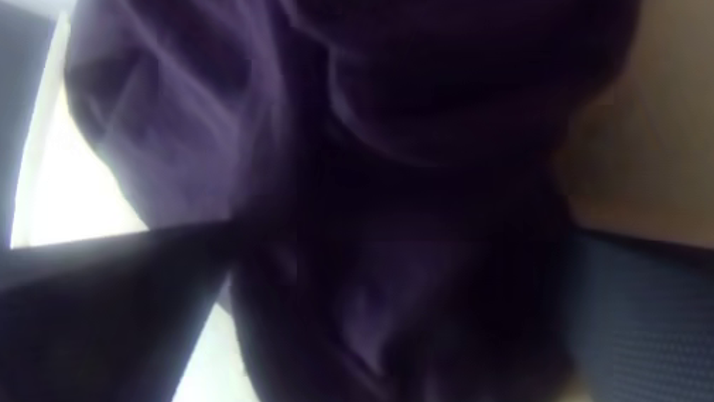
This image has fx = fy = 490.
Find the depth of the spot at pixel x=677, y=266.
58mm

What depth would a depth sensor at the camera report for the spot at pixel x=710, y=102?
98mm

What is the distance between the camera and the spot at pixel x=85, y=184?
430mm

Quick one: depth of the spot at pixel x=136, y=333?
76mm

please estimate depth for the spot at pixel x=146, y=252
79mm

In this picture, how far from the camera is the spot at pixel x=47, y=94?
667mm

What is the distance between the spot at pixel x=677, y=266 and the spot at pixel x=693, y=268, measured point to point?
3mm

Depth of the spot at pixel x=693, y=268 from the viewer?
55mm

